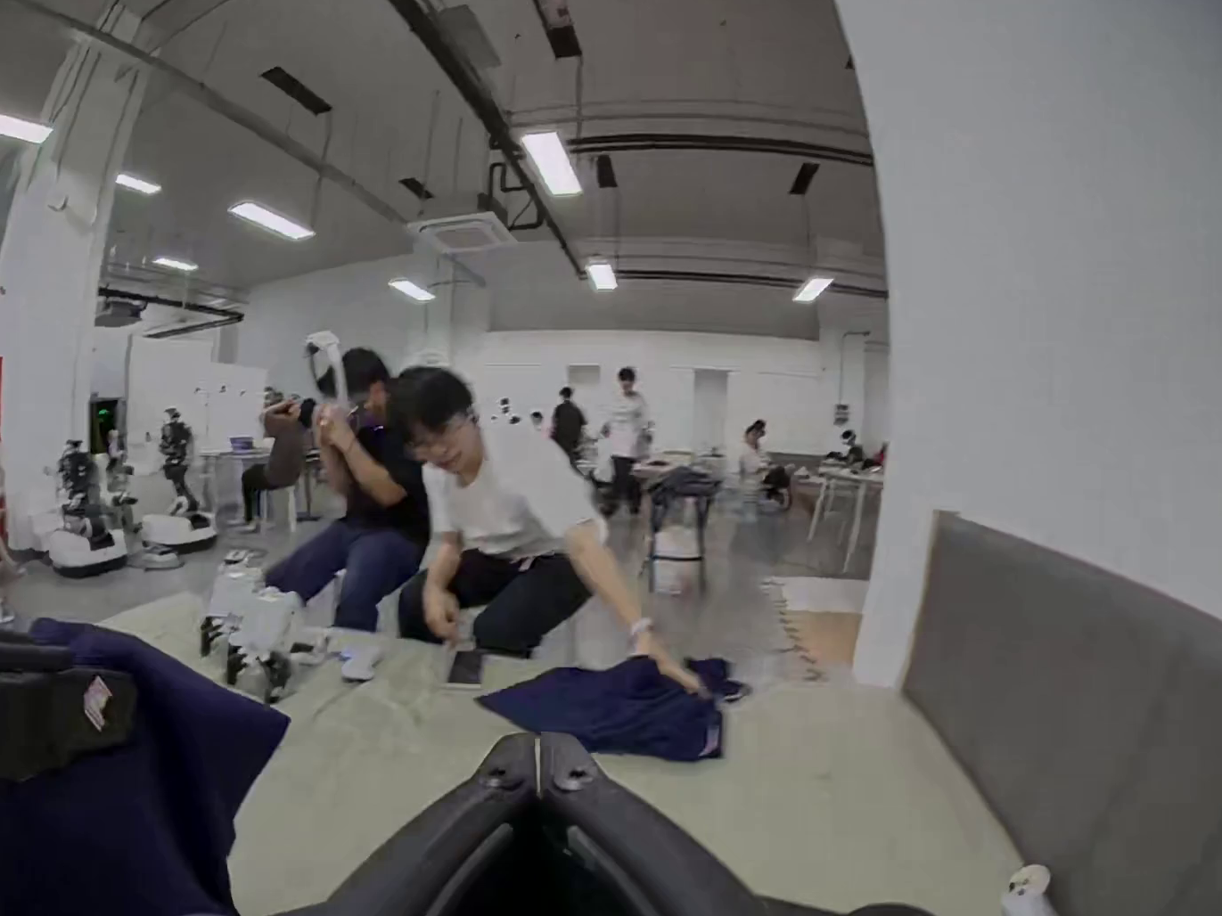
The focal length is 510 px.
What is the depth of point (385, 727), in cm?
76.1
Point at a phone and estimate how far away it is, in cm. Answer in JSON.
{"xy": [466, 662], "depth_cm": 103.1}
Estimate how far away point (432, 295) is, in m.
8.693
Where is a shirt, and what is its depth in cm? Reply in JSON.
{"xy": [526, 496], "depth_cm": 120.1}
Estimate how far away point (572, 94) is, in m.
4.805
